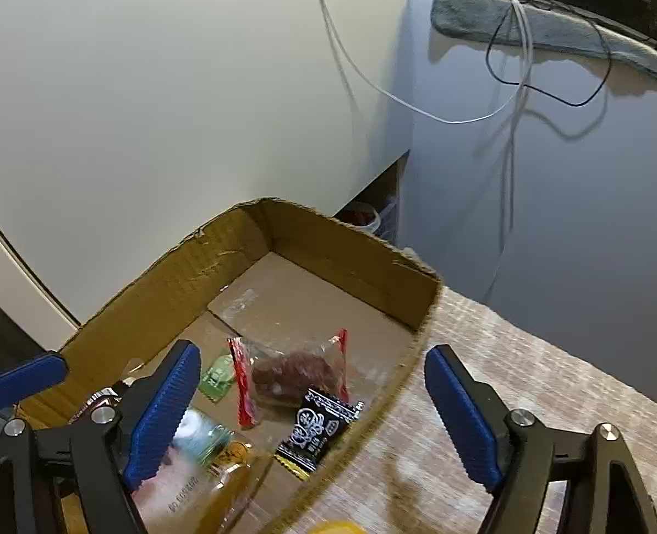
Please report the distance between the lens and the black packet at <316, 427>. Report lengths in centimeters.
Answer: 16.8 centimeters.
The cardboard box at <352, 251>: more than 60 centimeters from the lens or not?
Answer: No.
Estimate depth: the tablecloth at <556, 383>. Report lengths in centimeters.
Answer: 19.2 centimeters.
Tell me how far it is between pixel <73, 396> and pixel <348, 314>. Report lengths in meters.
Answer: 0.222 meters.
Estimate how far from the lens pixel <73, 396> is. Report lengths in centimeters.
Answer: 18.6 centimeters.
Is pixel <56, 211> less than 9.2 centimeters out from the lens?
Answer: No.
